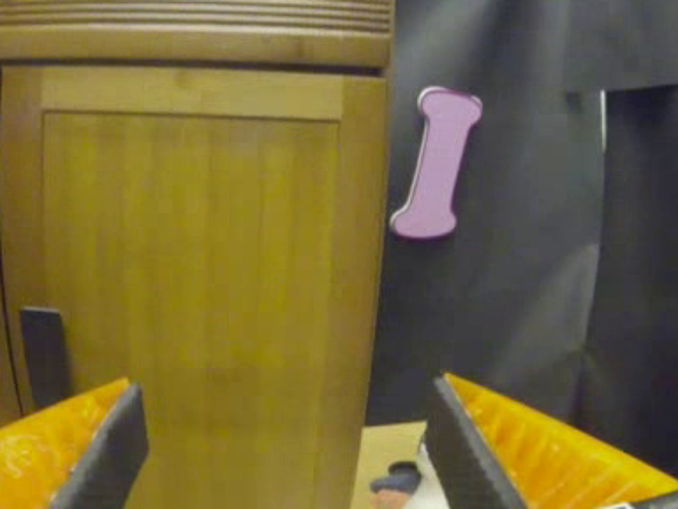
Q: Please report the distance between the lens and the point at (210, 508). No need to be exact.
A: 454 millimetres
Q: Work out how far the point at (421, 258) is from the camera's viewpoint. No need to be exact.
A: 1055 millimetres
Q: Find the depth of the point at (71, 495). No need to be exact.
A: 98 millimetres
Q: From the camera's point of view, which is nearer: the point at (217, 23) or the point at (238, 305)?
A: The point at (217, 23)
